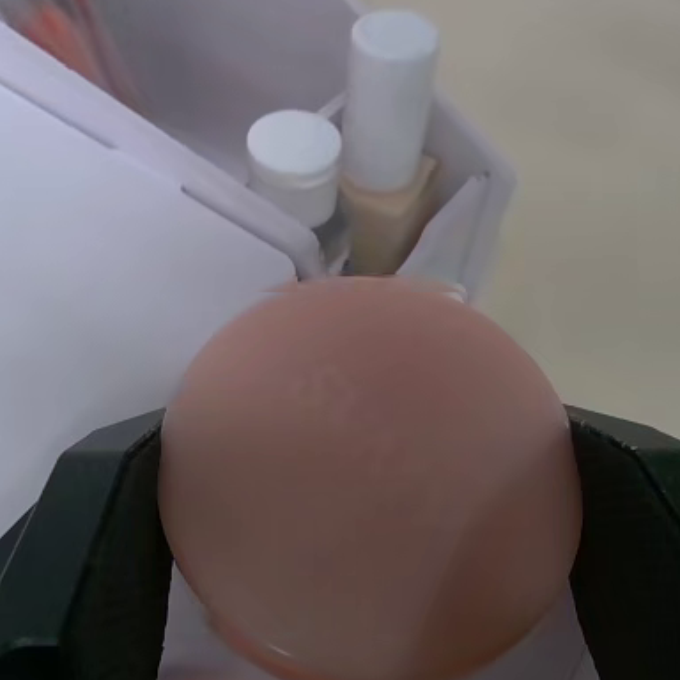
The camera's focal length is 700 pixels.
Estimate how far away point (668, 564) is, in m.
0.064
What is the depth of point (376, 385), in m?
0.084
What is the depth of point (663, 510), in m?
0.066
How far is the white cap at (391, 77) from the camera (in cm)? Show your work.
Physical size: about 4.9 cm
Opposite edges: (378, 190), (399, 10)
Size in pixels = sqrt((399 - 378)^2 + (190 - 10)^2) = 181 px
Depth = focal length * physical size / size in pixels = 700 * 4.9 / 181 = 19.0 cm
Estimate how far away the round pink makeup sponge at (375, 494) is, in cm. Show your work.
Physical size: about 5.1 cm
Opposite edges: (262, 303), (478, 667)
Size in pixels = sqrt((478 - 262)^2 + (667 - 303)^2) = 423 px
Depth = focal length * physical size / size in pixels = 700 * 5.1 / 423 = 8.4 cm
